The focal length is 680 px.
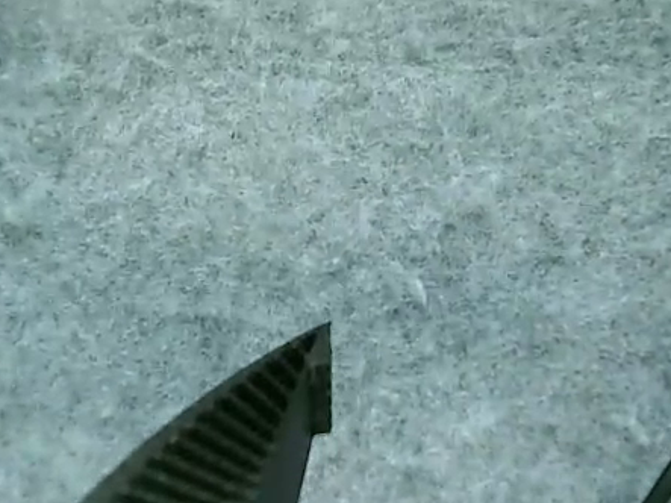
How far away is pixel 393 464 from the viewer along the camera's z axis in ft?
0.506

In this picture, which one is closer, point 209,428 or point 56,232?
point 209,428

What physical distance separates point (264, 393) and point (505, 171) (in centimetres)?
8.1

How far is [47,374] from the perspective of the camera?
0.166 m

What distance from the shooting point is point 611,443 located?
0.149m

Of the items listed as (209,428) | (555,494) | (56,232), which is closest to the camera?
(209,428)

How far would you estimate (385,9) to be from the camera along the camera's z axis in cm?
16.7

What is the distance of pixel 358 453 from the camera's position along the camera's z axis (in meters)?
0.155

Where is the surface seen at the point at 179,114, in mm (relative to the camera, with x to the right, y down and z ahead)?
(-38, -34, 170)

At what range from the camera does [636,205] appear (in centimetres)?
15.4

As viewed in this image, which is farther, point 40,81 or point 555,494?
point 40,81

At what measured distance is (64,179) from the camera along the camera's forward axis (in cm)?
17.2

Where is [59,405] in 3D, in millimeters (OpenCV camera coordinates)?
(-65, 36, 165)

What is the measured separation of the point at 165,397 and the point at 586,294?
0.100m

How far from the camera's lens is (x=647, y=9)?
15.9cm

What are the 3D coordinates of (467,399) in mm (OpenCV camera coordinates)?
(30, 33, 154)

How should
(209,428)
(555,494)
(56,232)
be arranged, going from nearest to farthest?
(209,428), (555,494), (56,232)

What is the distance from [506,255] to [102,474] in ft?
0.348

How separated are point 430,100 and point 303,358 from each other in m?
0.075

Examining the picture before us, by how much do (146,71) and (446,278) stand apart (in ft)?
0.296

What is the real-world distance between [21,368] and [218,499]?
9.9 cm

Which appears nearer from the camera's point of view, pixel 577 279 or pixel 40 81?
pixel 577 279

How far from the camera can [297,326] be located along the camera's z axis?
0.526 feet
